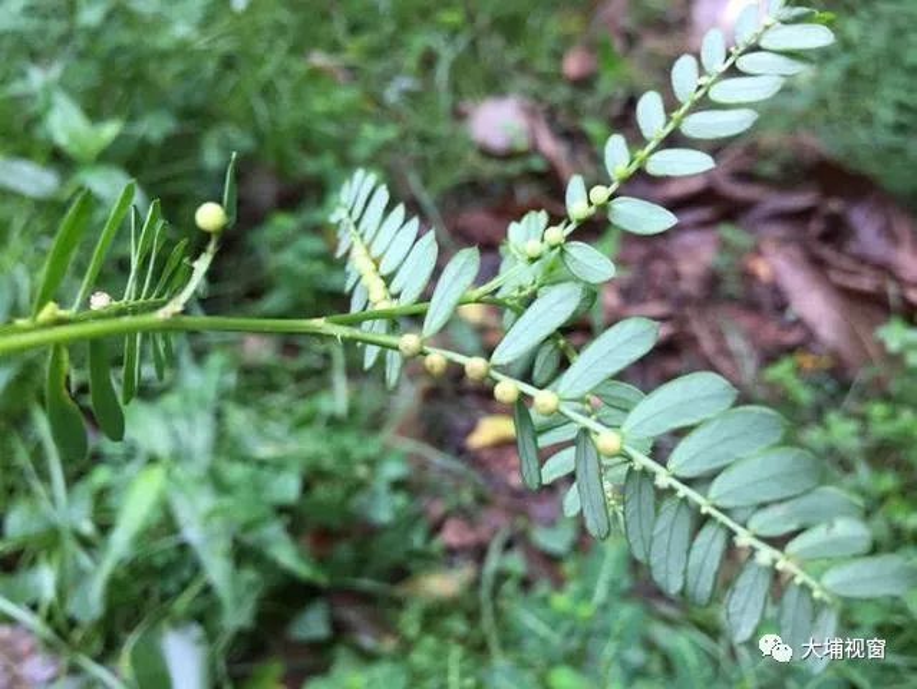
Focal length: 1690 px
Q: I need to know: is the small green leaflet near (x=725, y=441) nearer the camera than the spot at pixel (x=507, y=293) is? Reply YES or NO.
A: YES
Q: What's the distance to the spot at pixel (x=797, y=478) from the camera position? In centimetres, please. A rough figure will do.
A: 18
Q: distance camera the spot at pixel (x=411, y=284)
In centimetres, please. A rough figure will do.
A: 22
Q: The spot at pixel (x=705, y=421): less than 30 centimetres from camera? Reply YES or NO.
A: YES
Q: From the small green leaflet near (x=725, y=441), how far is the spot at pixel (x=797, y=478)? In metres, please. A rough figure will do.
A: 0.01
